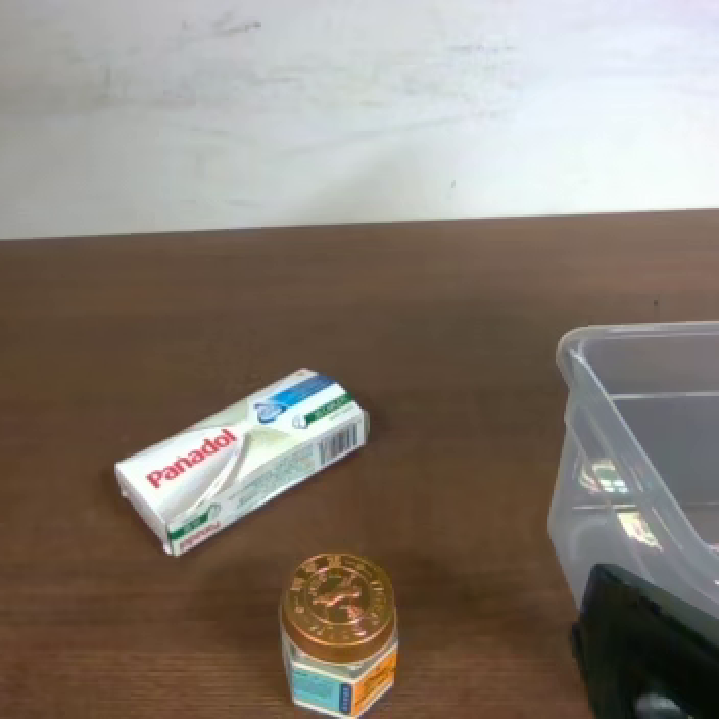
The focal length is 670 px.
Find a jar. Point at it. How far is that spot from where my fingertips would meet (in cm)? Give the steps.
Where the fingertips would meet: at (258, 604), depth ≈ 9.5 cm
Jar: at (336, 603), depth ≈ 22.4 cm
Forward = object depth - fingertip depth = 22.4 - 9.5 = 12.9 cm
Right of the fingertips ≈ 2.5 cm
Down from the fingertips ≈ 4.5 cm
Distance = √(forward² + right² + down²) = √(12.9² + 2.5² + 4.5²) = 13.9 cm
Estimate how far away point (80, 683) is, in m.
0.259
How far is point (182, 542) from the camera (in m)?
0.305
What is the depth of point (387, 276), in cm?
53.0
